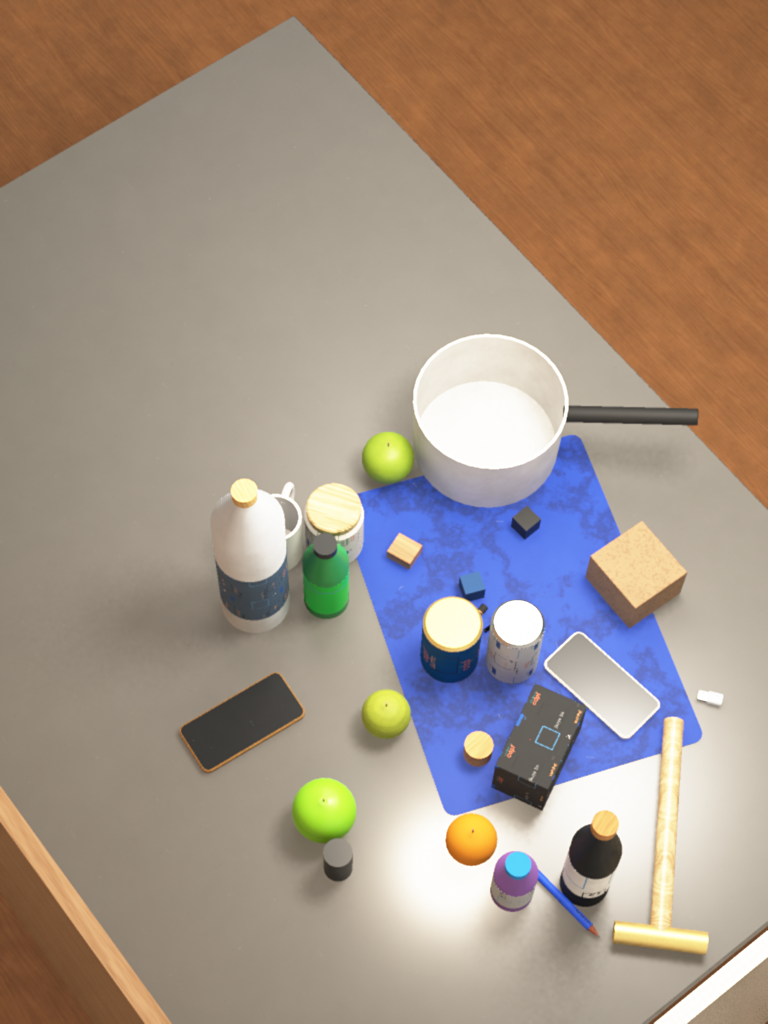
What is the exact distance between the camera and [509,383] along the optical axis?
2.737 meters

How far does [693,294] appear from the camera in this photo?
3585mm

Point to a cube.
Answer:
(525,522)

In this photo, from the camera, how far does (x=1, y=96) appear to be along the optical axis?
148.11 inches

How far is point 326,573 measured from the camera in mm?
2480

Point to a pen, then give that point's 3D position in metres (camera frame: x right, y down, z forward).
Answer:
(567, 904), at (0.220, 0.471, 2.413)

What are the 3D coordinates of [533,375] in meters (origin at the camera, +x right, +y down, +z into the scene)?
(0.200, -0.182, 2.688)

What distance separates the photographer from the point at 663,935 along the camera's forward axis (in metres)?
2.379

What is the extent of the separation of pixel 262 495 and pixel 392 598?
31.1cm

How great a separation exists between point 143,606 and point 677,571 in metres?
0.685

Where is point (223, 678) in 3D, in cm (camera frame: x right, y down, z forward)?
(-20.3, 21.1, 254.9)

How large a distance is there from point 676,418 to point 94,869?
920 millimetres

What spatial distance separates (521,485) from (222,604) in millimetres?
419

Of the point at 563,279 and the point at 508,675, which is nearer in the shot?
the point at 508,675

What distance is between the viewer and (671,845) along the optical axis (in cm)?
243.2

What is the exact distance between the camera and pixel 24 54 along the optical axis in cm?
380.8

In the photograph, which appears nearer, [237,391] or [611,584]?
[611,584]

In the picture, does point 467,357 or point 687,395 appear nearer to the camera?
point 467,357

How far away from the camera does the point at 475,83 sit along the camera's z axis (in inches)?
149.28
